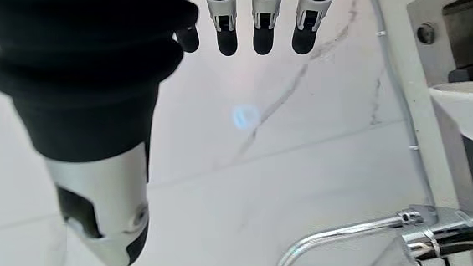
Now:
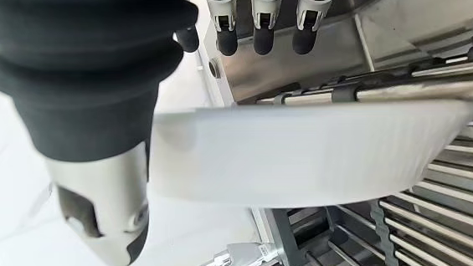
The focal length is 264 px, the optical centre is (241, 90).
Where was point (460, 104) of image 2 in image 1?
out of view
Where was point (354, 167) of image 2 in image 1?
out of view
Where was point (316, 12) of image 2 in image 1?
on the gripper
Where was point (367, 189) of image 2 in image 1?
out of view
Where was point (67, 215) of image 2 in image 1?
on the gripper
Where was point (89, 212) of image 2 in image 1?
on the gripper
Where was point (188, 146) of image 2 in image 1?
out of view
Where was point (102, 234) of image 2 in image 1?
on the gripper
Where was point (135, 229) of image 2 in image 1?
on the gripper
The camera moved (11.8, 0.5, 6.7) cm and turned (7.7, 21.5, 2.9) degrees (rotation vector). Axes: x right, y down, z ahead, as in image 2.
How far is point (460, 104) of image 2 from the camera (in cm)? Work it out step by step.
In image 1: out of view, so can't triangulate
Depth by eye: about 10.9 cm
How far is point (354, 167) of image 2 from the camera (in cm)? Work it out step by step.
In image 1: out of view, so can't triangulate
Depth by eye: about 11.0 cm
